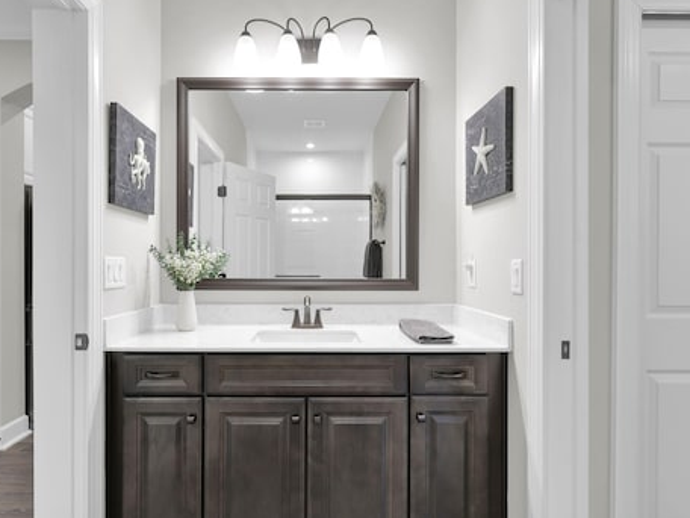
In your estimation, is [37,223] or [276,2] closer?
[37,223]

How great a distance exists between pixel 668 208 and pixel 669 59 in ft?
1.64

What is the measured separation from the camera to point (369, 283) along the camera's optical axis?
108 inches

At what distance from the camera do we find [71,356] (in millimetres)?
1825

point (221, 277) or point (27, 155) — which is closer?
point (221, 277)

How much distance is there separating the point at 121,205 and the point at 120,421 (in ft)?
2.60

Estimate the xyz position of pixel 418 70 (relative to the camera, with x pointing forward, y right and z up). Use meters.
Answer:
(2.73, 0.35, 0.91)

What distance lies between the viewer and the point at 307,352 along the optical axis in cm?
206

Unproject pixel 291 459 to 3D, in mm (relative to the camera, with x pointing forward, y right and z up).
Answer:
(2046, -196, -726)

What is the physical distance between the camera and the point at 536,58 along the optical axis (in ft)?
5.92

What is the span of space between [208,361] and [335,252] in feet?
3.02

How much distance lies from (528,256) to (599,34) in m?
0.75

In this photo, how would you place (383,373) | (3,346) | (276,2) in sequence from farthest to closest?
(3,346)
(276,2)
(383,373)

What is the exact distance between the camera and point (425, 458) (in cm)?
207

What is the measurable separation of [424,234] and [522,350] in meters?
0.94

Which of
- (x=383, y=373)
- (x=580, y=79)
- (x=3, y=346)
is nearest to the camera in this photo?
(x=580, y=79)

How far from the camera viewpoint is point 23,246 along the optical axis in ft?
11.2

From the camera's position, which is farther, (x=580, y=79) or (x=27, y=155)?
(x=27, y=155)

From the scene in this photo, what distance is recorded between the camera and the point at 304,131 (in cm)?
273

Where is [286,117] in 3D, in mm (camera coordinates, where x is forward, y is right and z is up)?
(2730, -284, 687)

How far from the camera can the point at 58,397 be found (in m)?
1.81

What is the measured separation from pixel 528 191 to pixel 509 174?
0.19 metres

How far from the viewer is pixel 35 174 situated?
1.83 metres
